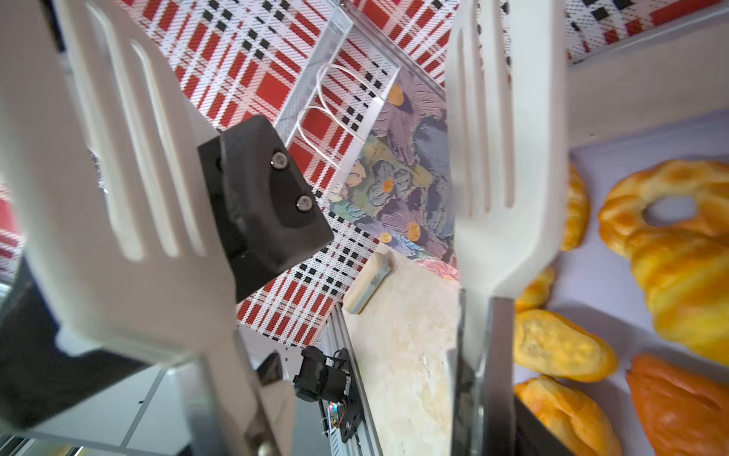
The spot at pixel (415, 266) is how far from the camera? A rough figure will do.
The depth is 59 centimeters.
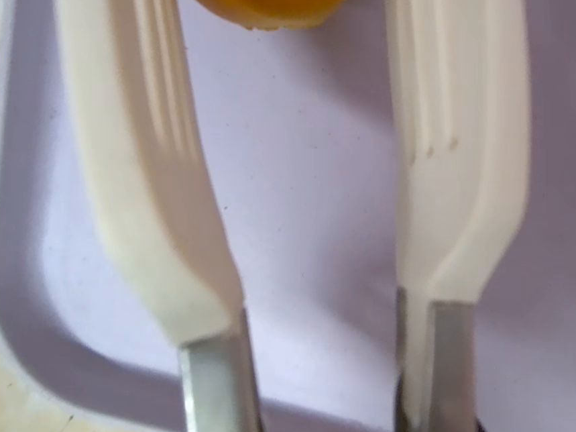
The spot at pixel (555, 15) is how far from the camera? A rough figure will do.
The depth is 10 centimeters.
